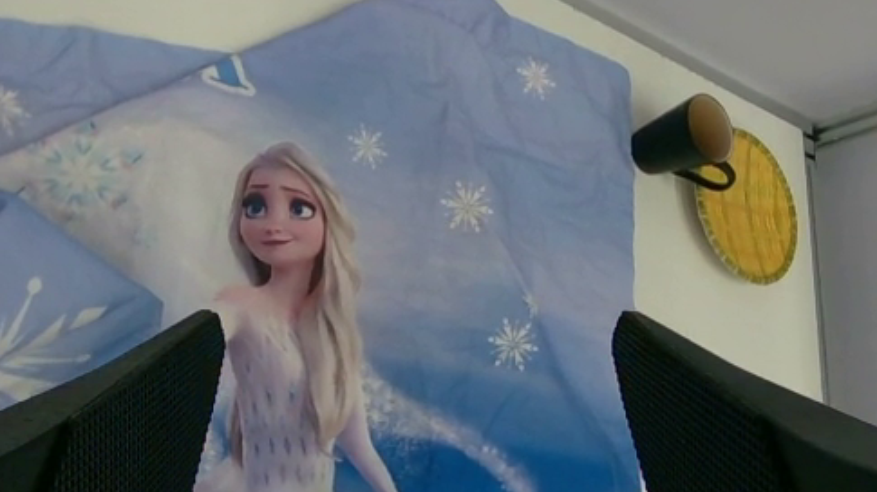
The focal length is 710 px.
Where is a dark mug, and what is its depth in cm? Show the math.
Location: (684, 136)
Edge pixels: (631, 141), (733, 141)
Size in pixels = 733 - 631 = 102 px
Physical size ~ 9.5 cm
Depth = focal length * physical size / size in pixels = 710 * 9.5 / 102 = 66.1 cm
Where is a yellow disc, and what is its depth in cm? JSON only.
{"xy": [749, 207], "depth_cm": 80.3}
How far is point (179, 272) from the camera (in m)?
0.45
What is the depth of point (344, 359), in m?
0.50
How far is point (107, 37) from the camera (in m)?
0.46
